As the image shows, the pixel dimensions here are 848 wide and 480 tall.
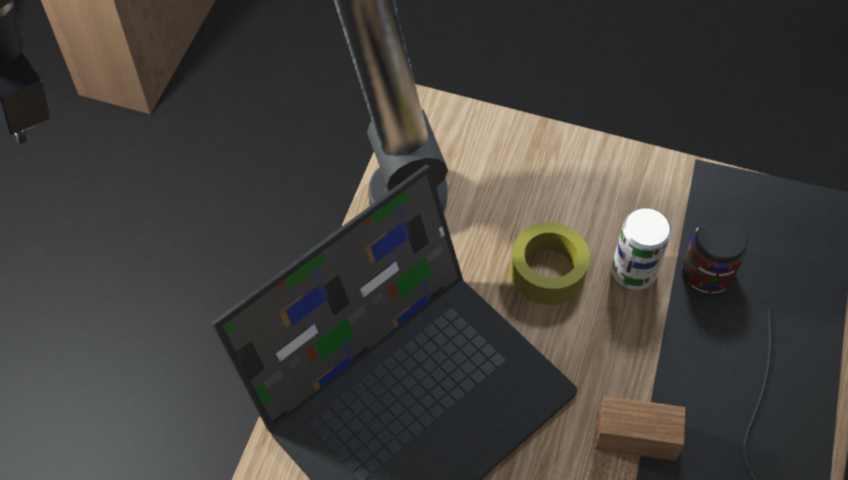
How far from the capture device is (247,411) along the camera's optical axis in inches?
87.53

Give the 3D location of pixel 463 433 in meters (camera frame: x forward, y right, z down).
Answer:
(1.535, 0.053, 0.258)

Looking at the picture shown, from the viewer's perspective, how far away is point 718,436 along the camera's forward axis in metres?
1.546

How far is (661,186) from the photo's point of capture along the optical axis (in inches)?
69.33

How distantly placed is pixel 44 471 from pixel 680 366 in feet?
4.044

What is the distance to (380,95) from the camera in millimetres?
1467

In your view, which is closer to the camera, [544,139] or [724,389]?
[724,389]

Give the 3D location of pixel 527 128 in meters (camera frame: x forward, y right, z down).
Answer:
(1.819, 0.164, -0.176)

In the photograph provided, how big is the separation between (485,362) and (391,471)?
0.203 m

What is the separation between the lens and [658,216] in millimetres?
1587

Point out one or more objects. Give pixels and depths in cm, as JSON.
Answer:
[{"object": "laptop", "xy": [389, 353], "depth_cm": 159.7}, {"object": "can", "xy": [641, 248], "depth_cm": 156.6}]

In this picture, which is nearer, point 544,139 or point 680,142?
point 544,139

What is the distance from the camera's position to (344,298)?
1517 millimetres

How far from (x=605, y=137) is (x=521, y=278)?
31.9 cm

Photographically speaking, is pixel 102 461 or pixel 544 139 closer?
pixel 544 139

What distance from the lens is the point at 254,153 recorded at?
2548 mm

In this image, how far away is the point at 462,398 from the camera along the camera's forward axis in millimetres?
1561

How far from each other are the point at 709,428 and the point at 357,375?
0.482 metres
